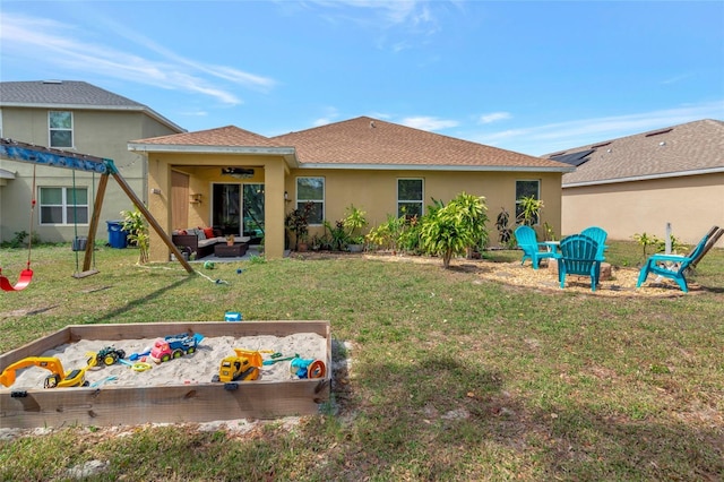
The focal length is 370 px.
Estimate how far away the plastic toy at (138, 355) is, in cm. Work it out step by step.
Edges: (127, 358), (151, 351)
True size ≈ 23.1 cm
Apparent size = √((151 - 127)² + (358 - 351)²) = 25 px
Distance from the camera = focal length × true size / apparent size = 370 × 23.1 / 25 = 341.9 cm
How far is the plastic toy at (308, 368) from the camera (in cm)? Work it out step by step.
Edges: (289, 366), (326, 370)
True size ≈ 29.4 cm
Apparent size = √((326 - 289)² + (370 - 366)²) = 37 px
Distance from the camera = focal length × true size / apparent size = 370 × 29.4 / 37 = 294.0 cm
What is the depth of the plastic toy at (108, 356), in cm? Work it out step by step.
Edges: (87, 358), (125, 354)
True size ≈ 34.1 cm
Apparent size = √((125 - 87)² + (358 - 354)²) = 38 px
Distance from the camera = focal length × true size / apparent size = 370 × 34.1 / 38 = 332.0 cm
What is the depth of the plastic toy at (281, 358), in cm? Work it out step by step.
Edges: (262, 363), (299, 354)
True size ≈ 35.6 cm
Apparent size = √((299 - 262)² + (363 - 354)²) = 38 px
Distance from the camera = focal length × true size / apparent size = 370 × 35.6 / 38 = 346.6 cm
